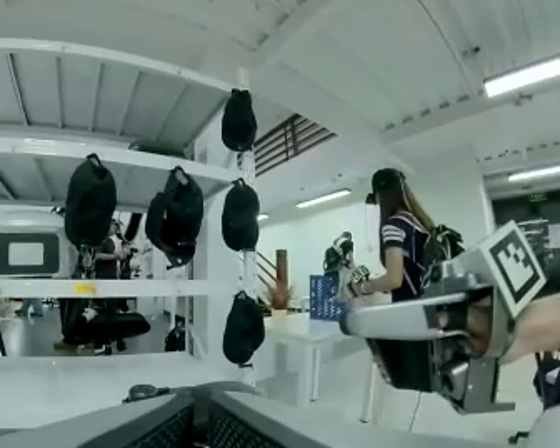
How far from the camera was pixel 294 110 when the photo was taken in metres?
2.448

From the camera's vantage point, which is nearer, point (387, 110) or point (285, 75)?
point (285, 75)

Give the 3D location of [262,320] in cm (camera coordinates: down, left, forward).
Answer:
(33.2, 5.0, 83.6)

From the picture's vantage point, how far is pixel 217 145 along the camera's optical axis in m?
1.421

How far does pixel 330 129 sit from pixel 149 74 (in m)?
2.257

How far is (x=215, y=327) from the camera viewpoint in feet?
4.011

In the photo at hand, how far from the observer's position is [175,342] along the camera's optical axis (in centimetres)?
148.2

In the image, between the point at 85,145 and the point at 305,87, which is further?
the point at 305,87

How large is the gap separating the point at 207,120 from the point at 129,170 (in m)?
0.637

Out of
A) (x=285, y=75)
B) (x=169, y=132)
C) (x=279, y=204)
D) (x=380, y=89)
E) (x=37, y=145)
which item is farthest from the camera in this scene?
(x=279, y=204)

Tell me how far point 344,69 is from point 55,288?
274.4 centimetres

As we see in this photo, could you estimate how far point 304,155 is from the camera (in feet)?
14.160

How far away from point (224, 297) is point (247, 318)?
0.536 metres

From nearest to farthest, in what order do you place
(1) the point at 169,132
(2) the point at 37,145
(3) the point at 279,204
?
(2) the point at 37,145 → (1) the point at 169,132 → (3) the point at 279,204

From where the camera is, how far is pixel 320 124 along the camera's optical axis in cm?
270.9

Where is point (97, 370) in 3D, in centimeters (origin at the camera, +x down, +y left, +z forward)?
(62.2, 75.0, 76.1)

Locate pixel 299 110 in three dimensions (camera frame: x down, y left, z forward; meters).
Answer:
(-1.075, -0.213, 2.437)

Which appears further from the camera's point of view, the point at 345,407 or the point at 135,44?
the point at 345,407

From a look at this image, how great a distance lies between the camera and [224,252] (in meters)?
1.353

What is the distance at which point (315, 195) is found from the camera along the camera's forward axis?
5287 millimetres

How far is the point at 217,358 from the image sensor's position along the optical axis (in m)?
1.180

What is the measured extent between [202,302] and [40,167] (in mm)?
1000

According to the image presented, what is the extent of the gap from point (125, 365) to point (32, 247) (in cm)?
68.9
